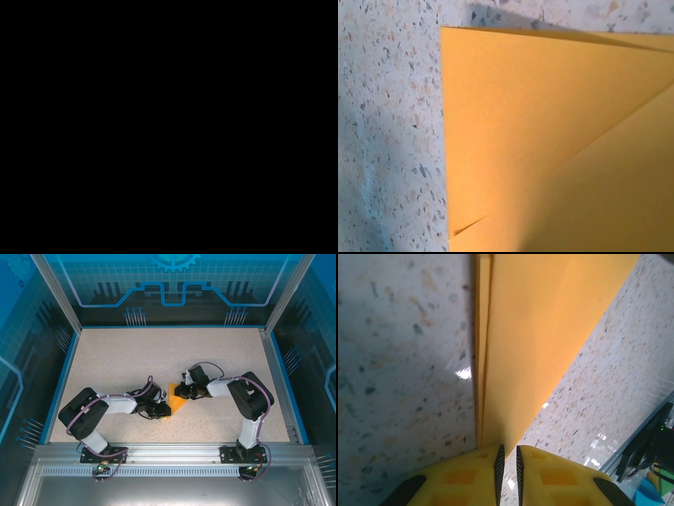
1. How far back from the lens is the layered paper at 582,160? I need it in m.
0.069 meters
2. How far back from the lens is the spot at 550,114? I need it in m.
0.073 meters
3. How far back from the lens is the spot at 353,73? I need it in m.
0.158 meters
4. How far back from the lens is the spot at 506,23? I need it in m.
0.086 meters
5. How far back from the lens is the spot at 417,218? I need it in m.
0.134 meters
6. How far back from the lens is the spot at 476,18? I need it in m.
0.093 meters
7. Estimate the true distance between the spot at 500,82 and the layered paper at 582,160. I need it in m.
0.026 meters
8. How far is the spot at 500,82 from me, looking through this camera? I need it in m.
0.081 meters
